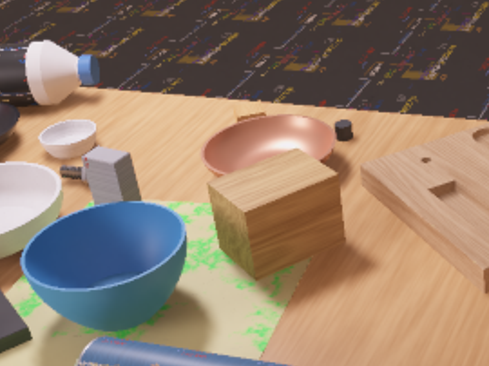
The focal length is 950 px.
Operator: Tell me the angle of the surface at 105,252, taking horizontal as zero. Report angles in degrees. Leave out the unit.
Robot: 58
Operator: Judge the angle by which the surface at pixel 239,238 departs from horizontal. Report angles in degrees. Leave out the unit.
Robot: 89
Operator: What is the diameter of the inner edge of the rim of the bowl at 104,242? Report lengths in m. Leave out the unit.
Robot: 0.108
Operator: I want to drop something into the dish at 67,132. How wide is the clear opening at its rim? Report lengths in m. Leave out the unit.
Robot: 0.051
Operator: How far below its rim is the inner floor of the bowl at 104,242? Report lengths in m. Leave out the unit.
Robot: 0.047
